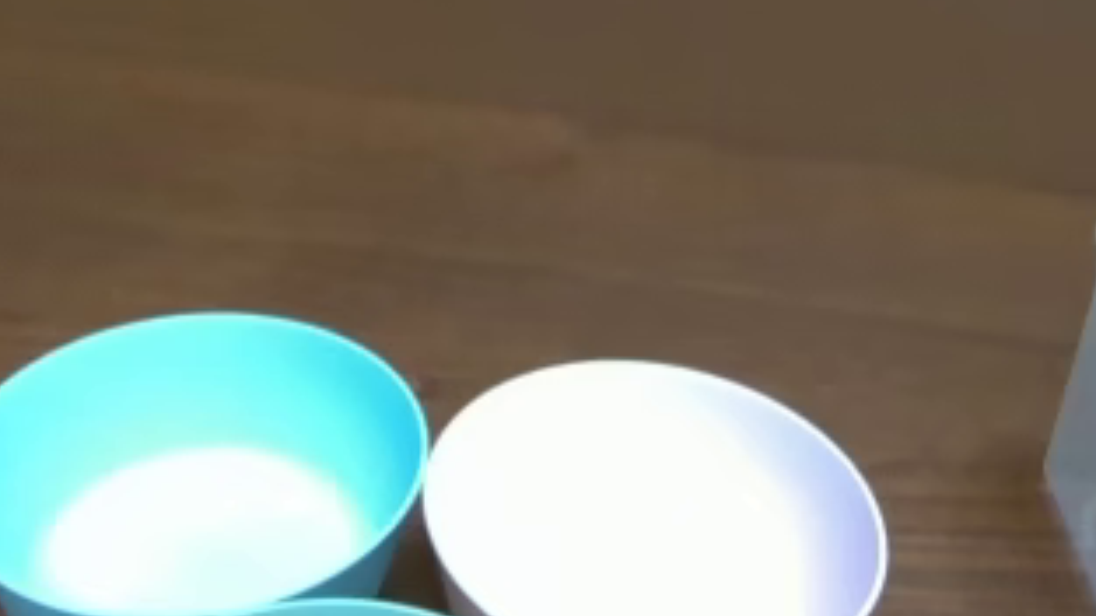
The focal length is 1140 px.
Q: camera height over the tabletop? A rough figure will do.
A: about 24 cm
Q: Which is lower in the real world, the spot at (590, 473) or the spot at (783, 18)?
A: the spot at (590, 473)
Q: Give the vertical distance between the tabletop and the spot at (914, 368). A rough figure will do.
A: about 0 cm
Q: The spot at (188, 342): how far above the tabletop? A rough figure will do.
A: about 4 cm
